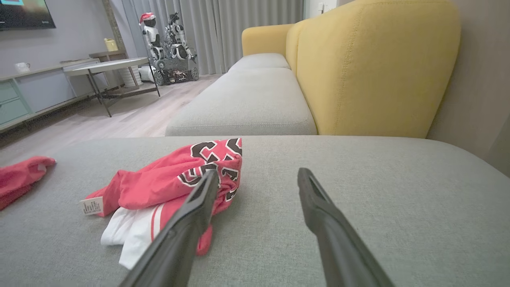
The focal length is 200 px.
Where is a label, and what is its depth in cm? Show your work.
Position in the image: (91, 204)
Edges: (82, 208), (103, 204)
Span in pixels = sqrt((103 - 82)^2 + (208 - 204)^2) = 21 px
Actual span: about 3.2 cm
Distance from the camera = focal length * actual span / span in pixels = 200 * 3.2 / 21 = 30.5 cm
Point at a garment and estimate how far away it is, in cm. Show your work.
Position in the image: (149, 191)
Edges: (104, 232), (241, 146)
Span in pixels = sqrt((241 - 104)^2 + (232 - 146)^2) = 162 px
Actual span: about 21.3 cm
Distance from the camera = focal length * actual span / span in pixels = 200 * 21.3 / 162 = 26.3 cm
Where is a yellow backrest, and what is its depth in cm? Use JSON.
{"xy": [377, 50], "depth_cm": 47.4}
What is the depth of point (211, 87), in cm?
107.1
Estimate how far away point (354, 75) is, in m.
0.515
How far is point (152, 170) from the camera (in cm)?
28.0
